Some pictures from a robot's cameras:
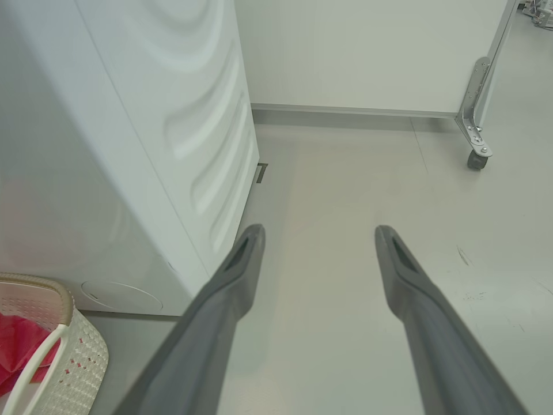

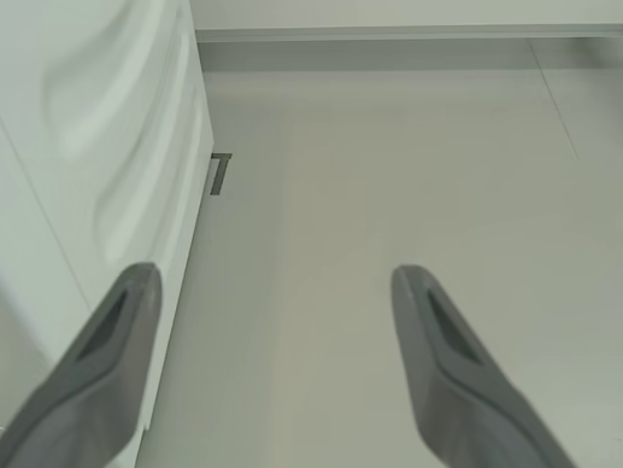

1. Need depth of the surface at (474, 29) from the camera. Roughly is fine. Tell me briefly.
Maybe 886 millimeters.
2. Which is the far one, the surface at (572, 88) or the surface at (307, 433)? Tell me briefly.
I'd go with the surface at (572, 88).
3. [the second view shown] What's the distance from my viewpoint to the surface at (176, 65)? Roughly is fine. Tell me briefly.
The camera is 639 millimeters from the surface at (176, 65).
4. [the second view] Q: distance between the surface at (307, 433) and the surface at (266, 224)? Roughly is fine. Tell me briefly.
About 283 millimeters, straight-line.
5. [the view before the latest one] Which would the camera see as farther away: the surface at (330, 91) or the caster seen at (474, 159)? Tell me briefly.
Farther: the surface at (330, 91)
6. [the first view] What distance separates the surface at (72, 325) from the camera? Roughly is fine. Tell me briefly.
Estimated at 366 millimeters.
